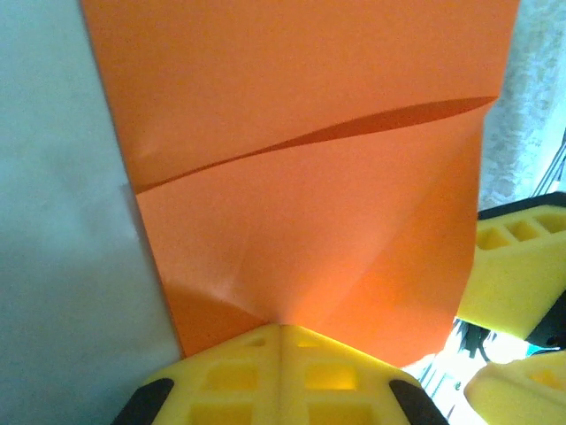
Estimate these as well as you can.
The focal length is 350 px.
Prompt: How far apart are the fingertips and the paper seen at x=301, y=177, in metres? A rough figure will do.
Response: 0.05 metres

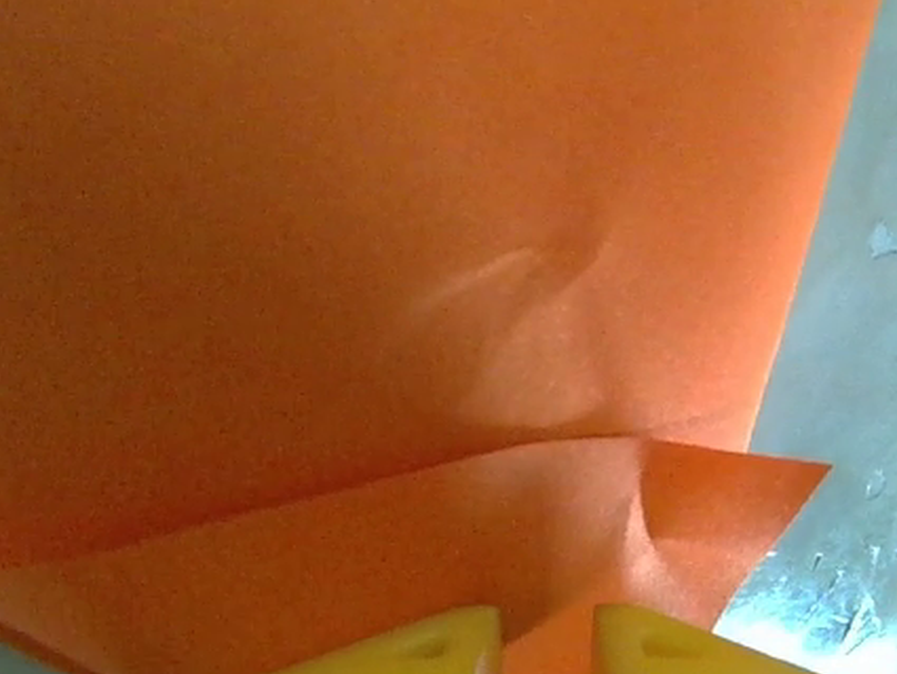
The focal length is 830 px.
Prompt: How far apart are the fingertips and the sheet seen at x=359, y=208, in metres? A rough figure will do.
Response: 0.06 metres

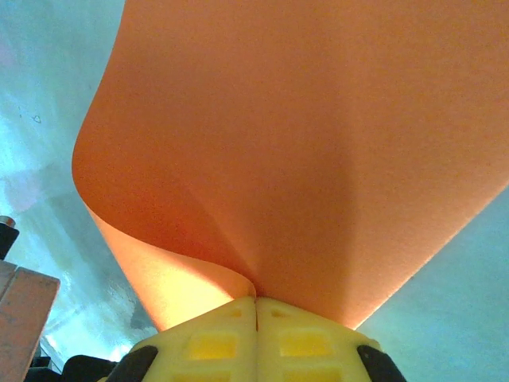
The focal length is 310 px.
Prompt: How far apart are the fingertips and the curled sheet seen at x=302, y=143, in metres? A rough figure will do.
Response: 0.05 metres

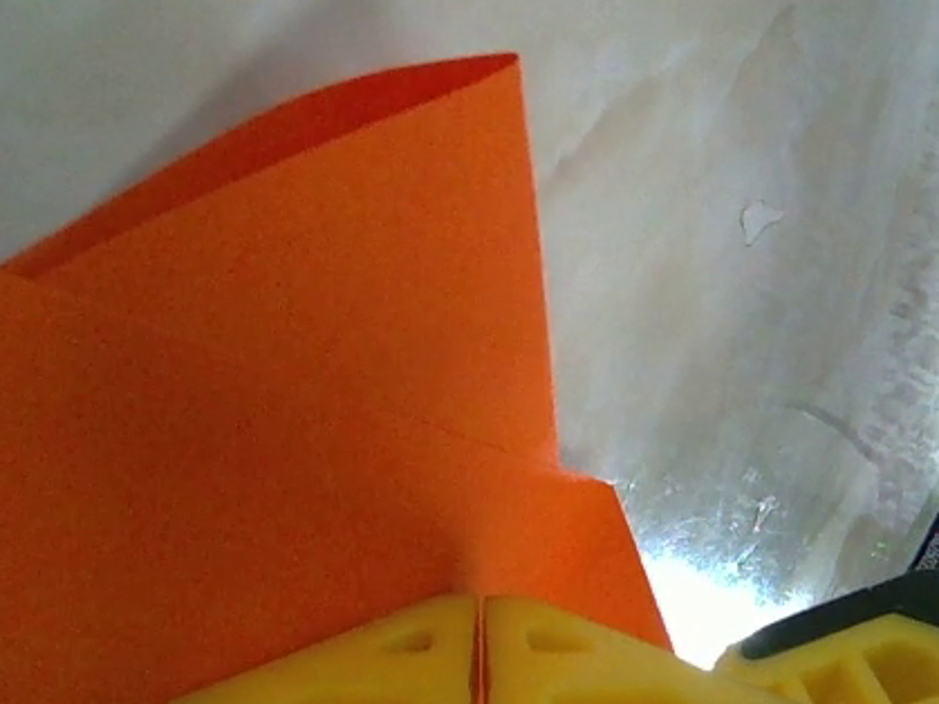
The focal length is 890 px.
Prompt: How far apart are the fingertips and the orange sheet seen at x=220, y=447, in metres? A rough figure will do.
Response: 0.04 metres

